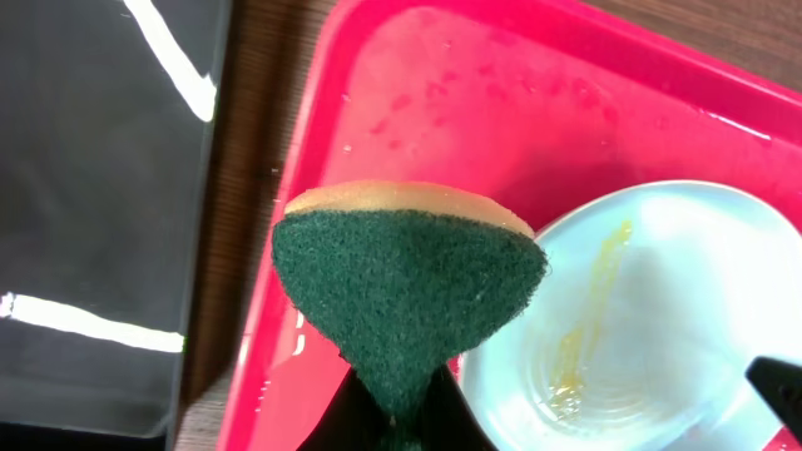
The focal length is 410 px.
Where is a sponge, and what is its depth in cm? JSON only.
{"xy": [410, 262], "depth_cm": 7.1}
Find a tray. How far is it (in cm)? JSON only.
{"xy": [519, 100], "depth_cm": 17.6}
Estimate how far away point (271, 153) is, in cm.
17.2
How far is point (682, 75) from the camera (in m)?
0.174
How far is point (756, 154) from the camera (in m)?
0.194
